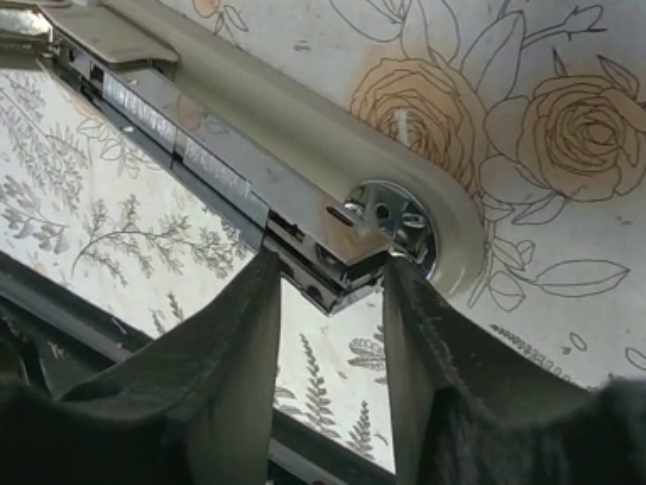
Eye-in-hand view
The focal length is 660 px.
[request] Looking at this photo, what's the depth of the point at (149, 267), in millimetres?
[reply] 265 mm
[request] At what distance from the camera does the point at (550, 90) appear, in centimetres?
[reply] 12.9 cm
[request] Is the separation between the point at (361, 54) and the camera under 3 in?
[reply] no
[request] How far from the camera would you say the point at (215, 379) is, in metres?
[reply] 0.081 m
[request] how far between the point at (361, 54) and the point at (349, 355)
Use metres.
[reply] 0.090 m
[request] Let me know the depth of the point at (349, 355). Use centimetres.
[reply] 20.1 cm
